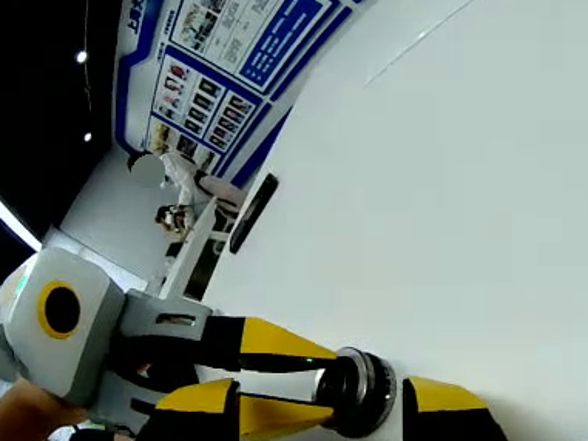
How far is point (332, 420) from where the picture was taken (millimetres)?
126 millimetres
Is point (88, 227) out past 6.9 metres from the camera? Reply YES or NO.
NO
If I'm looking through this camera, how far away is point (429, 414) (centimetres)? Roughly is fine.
7 centimetres
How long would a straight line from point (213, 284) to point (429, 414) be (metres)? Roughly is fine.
0.59 metres
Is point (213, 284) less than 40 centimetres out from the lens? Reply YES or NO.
NO
